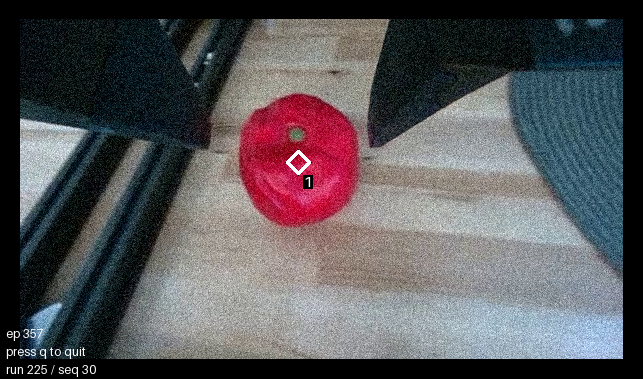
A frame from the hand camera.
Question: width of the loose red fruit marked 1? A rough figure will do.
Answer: 2 inches

